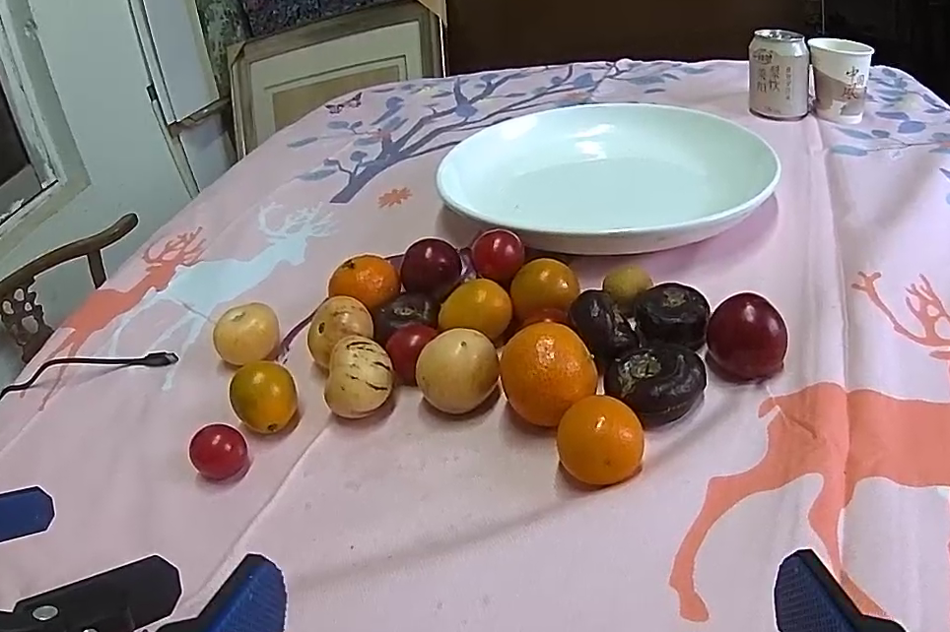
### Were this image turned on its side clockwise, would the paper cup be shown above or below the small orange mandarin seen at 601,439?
below

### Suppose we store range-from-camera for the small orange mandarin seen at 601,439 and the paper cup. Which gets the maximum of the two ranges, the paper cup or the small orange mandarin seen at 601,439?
the paper cup

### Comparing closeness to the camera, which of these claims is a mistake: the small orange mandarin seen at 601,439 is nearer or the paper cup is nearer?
the paper cup is nearer

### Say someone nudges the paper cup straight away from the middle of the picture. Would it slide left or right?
right

